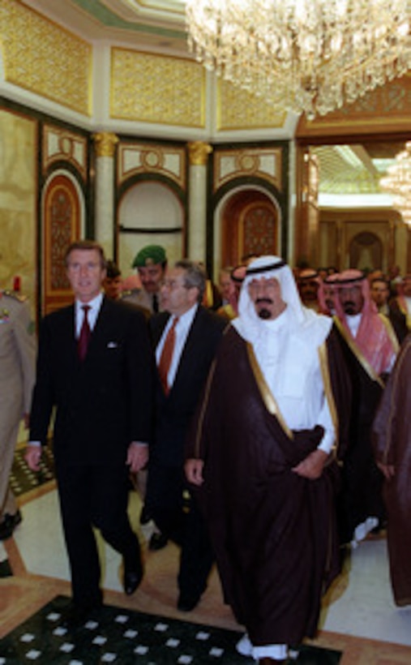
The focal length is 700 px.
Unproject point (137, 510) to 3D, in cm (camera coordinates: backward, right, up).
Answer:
(-466, -45, -119)

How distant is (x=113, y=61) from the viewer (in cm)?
1091

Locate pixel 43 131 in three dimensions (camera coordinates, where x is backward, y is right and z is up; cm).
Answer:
(-970, -225, 279)

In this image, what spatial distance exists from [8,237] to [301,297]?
4854 mm

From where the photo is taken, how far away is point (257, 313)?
2895 millimetres

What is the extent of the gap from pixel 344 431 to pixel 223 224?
9.19 m

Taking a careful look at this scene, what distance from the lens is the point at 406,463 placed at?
123 inches

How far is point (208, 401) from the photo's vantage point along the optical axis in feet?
9.61

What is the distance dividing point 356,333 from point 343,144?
7.80 meters

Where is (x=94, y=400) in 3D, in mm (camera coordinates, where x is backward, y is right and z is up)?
(-3008, -478, -291)

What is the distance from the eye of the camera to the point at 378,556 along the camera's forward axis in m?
3.97

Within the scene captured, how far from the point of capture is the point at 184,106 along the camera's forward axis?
11.4m

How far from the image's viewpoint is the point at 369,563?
3863mm

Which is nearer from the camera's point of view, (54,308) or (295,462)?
(295,462)

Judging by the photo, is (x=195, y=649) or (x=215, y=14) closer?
(x=195, y=649)

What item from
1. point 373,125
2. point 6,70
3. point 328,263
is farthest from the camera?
point 328,263

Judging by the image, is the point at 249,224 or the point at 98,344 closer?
the point at 98,344

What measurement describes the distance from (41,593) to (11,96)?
7264 mm

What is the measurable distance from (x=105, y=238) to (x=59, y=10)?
3294 millimetres

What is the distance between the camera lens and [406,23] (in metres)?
7.27

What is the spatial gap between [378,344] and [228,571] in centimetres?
191

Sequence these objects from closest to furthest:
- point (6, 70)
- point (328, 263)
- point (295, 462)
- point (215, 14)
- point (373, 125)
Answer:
point (295, 462), point (215, 14), point (6, 70), point (373, 125), point (328, 263)

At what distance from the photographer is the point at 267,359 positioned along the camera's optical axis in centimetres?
283
